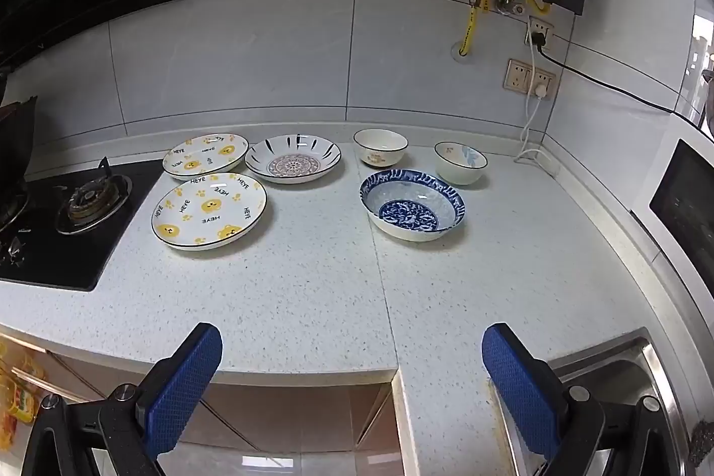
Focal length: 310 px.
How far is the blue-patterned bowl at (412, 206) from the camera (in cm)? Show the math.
Real span ≈ 17.3 cm
Edge pixels: (360, 192), (462, 218)
Span in pixels = √((462 - 360)² + (218 - 192)²) = 105 px
Distance from the camera = focal length × real span / span in pixels = 310 × 17.3 / 105 = 51.1 cm
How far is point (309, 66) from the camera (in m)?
0.622
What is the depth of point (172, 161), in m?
0.615
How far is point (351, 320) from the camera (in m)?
0.371
